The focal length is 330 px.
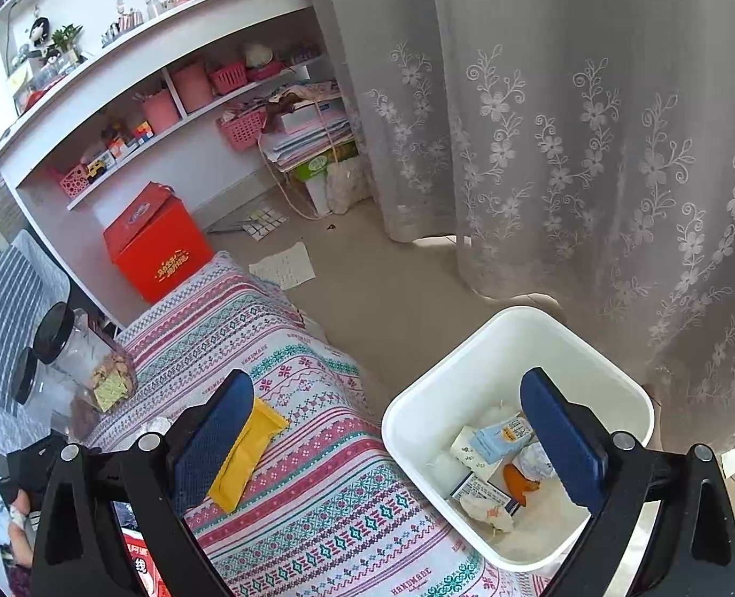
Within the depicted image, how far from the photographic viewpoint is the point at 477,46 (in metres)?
0.289

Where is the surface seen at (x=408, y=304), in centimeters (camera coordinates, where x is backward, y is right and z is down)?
(-71.8, 8.8, 1.3)

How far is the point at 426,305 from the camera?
0.703m

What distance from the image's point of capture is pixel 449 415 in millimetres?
418

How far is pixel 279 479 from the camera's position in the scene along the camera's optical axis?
287 millimetres

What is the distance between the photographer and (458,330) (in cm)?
64.6

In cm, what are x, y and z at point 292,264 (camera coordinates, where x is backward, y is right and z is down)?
(-89.9, -20.8, -9.2)

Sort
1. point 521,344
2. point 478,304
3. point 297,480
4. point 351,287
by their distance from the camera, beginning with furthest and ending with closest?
point 351,287 > point 478,304 > point 521,344 > point 297,480

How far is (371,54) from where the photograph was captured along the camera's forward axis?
472 mm

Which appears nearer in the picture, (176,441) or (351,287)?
(176,441)

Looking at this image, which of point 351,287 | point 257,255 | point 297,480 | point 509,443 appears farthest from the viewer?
point 257,255

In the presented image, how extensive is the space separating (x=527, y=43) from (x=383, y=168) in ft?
1.409

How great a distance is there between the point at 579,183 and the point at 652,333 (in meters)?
0.239

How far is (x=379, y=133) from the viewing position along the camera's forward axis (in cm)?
59.6

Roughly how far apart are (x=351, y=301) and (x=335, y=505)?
0.536m

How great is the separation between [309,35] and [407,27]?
1.963 feet

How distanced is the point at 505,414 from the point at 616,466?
49.8 cm

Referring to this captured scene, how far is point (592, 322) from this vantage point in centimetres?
41.4

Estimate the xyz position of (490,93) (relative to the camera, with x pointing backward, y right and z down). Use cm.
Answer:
(-33.0, 14.9, -25.2)

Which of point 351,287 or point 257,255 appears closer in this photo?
point 351,287

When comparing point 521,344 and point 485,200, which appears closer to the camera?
point 521,344

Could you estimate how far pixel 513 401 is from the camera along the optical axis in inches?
19.03

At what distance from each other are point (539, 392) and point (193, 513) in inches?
14.81
